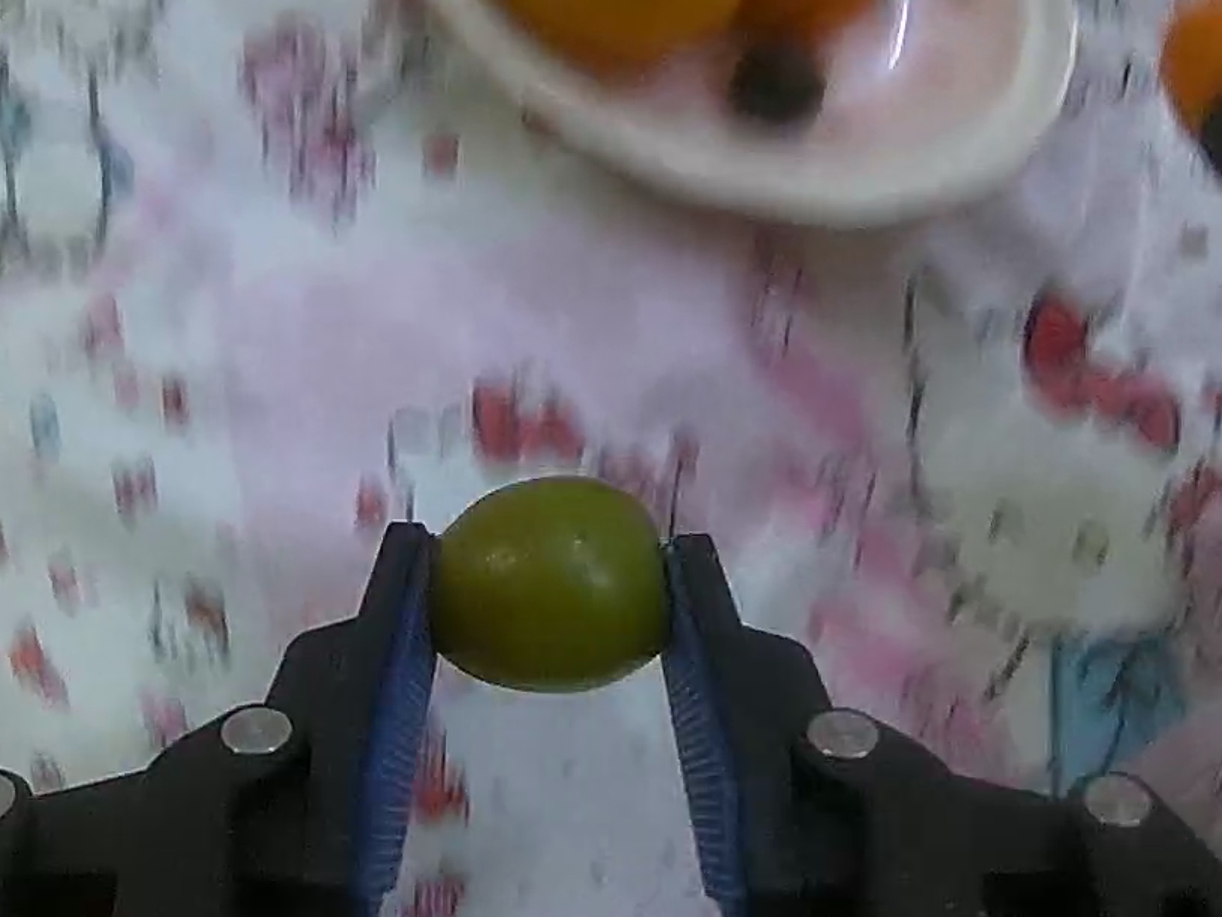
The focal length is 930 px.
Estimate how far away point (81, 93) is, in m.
0.188
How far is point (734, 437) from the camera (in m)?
0.210
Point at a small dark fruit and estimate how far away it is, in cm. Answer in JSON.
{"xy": [776, 81], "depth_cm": 22.9}
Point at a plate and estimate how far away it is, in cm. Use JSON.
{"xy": [952, 75], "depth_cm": 24.5}
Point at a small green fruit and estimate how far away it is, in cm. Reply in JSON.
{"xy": [551, 569], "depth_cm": 11.0}
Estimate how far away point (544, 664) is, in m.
0.109
